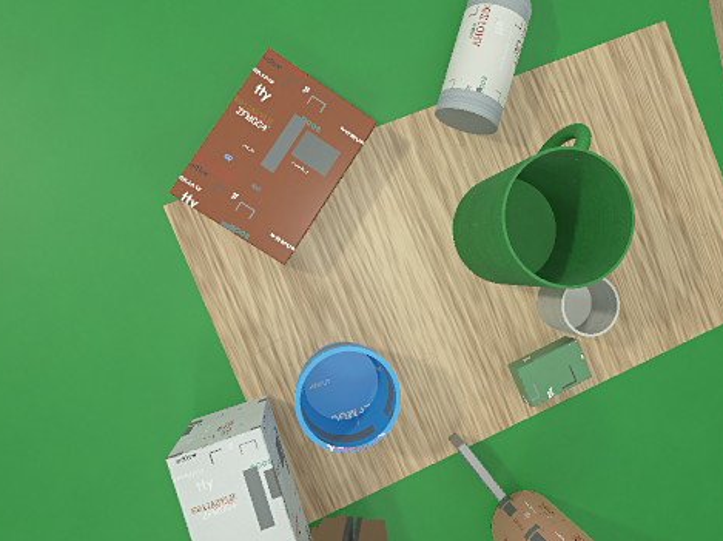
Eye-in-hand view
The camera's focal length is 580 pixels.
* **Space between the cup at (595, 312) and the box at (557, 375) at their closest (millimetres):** 4
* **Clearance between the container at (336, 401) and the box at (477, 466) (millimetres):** 62
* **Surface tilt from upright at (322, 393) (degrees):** 90
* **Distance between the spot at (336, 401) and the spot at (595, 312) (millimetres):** 211
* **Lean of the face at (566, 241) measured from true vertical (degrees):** 0
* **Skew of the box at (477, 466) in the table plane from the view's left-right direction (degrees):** 52
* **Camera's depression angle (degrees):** 83
